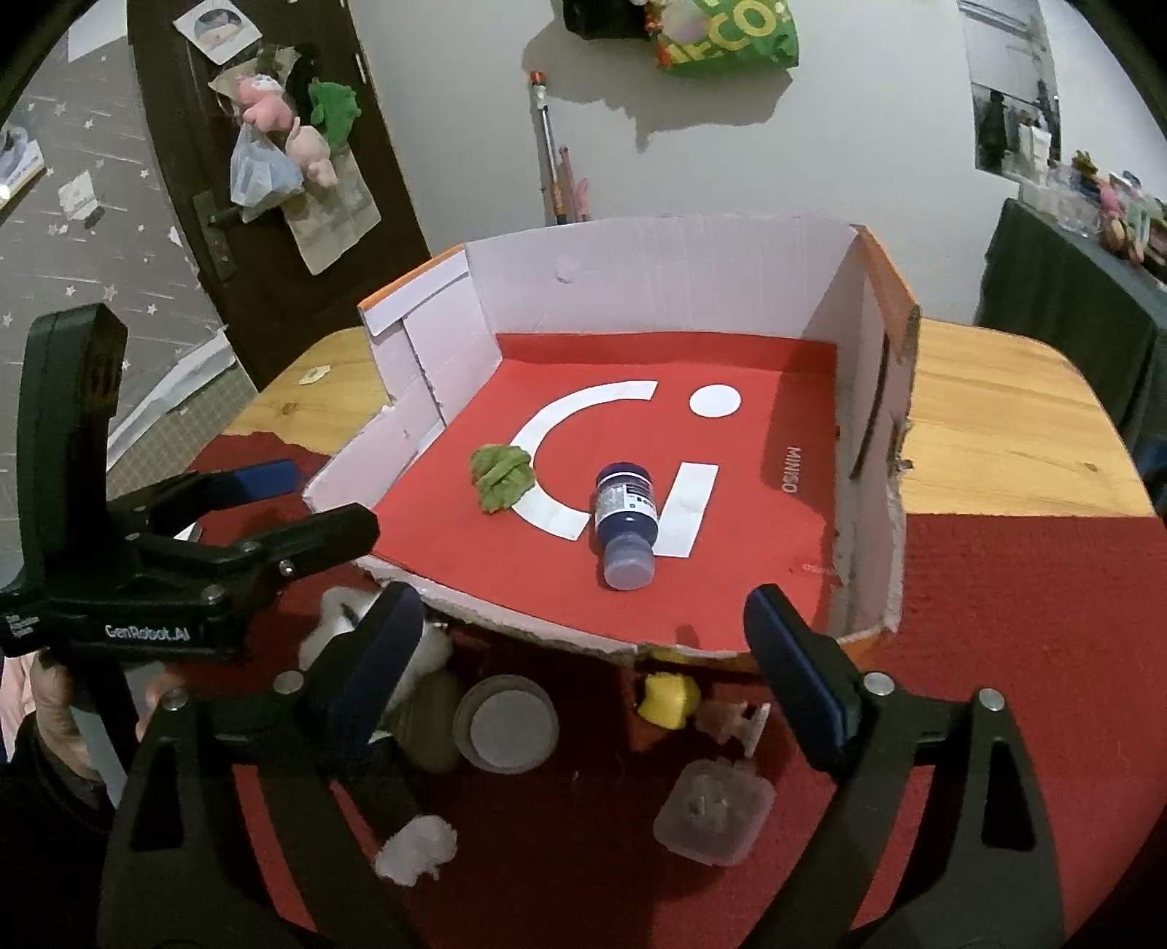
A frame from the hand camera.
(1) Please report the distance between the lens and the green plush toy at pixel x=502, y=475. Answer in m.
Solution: 0.234 m
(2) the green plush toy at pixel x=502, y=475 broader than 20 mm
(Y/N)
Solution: Y
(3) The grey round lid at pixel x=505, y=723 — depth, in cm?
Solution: 15.7 cm
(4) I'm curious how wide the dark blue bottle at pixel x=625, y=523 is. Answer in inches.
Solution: 1.1 in
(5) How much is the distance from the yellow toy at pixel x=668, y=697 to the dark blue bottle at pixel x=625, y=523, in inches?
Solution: 2.9 in
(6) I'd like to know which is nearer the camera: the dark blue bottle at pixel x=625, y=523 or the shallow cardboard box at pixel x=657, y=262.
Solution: The dark blue bottle
